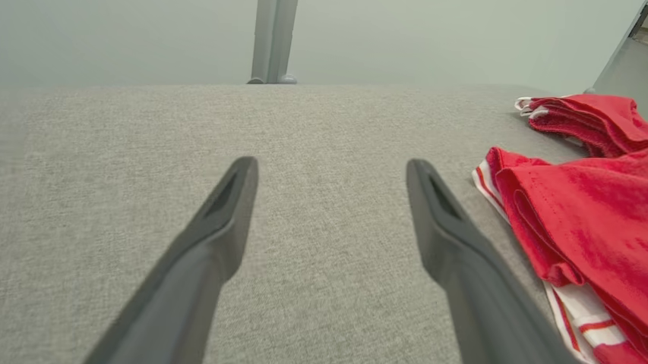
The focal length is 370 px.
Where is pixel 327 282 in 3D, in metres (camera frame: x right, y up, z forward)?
(0.002, -0.053, 0.199)

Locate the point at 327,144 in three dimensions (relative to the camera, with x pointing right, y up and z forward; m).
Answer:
(0.004, 0.031, 0.299)

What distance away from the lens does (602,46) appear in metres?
0.988

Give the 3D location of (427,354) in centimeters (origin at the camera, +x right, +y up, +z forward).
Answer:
(4.9, -8.2, 18.2)

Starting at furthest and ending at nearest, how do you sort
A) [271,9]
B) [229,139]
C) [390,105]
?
[271,9], [390,105], [229,139]

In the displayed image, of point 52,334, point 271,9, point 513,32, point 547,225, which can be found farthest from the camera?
point 513,32

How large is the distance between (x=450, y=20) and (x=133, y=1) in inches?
24.14

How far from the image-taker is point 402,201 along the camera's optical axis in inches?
10.25

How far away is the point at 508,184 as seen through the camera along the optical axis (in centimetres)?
25.9

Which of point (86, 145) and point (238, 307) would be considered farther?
point (86, 145)

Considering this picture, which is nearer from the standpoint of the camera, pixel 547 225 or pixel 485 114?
pixel 547 225

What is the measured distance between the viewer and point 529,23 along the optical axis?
84.7 cm

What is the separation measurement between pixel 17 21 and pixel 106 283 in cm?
53.3

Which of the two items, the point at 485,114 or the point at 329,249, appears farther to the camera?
the point at 485,114

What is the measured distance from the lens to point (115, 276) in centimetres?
17.6

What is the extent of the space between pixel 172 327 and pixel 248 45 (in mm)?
646

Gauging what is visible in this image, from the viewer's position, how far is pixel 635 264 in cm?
21.1

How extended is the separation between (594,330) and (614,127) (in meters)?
0.243

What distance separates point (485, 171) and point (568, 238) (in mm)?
79

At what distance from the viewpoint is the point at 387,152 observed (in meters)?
0.307

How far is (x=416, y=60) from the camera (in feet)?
2.622

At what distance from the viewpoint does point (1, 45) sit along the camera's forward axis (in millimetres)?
494

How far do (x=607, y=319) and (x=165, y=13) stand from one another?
0.633m
